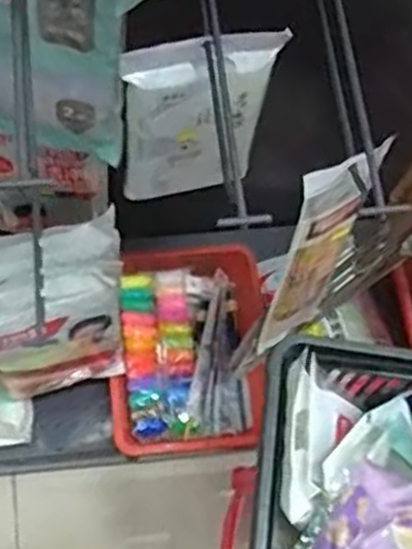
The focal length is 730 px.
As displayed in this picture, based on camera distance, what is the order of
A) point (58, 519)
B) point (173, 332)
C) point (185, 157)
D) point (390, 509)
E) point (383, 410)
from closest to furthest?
point (390, 509), point (383, 410), point (185, 157), point (173, 332), point (58, 519)

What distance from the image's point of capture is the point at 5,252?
0.801 m

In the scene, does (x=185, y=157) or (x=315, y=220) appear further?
(x=185, y=157)

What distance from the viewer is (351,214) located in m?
0.677

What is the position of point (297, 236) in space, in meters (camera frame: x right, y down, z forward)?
(0.080, -0.034, 0.655)

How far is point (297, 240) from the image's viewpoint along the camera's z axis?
2.173 feet

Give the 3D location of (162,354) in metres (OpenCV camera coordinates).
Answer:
(-0.071, 0.129, 1.163)

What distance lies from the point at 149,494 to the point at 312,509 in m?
0.734

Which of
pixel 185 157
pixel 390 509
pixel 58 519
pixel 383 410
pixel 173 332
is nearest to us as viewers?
pixel 390 509

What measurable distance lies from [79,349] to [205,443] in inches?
11.97

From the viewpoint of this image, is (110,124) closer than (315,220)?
No

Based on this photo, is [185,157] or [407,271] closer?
[185,157]

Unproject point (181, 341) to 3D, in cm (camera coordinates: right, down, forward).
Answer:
(-4.0, 10.8, 117.5)

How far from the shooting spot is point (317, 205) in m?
0.617

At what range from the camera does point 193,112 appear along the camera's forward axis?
0.706 metres

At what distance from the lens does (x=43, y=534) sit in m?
1.294

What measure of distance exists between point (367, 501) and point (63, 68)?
0.452 meters

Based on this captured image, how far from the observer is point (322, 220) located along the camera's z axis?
654 millimetres

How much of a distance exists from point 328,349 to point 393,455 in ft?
0.374

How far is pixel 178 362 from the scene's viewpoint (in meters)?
1.161

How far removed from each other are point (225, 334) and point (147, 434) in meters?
0.221

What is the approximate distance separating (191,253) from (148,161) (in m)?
0.470

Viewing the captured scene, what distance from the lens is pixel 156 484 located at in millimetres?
1305
